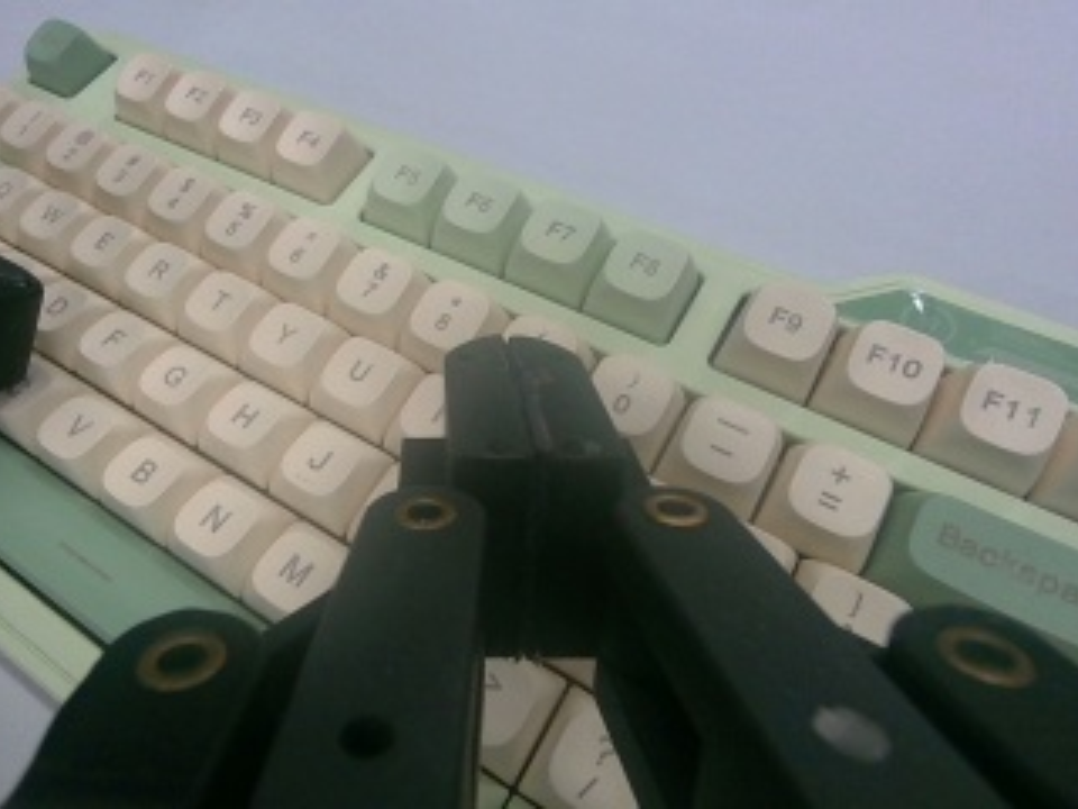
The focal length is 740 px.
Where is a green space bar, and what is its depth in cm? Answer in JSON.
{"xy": [85, 561], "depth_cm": 12.9}
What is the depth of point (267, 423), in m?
0.14
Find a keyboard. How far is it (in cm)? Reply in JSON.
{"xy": [267, 247], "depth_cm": 16.3}
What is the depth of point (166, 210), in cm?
17.0
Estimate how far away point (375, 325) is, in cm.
15.0
